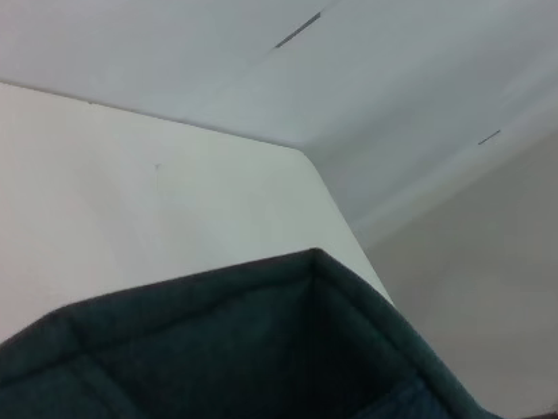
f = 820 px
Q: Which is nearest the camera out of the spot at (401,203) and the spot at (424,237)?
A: the spot at (401,203)
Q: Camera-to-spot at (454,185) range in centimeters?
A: approximately 159 cm
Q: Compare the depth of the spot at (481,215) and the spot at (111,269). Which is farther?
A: the spot at (481,215)
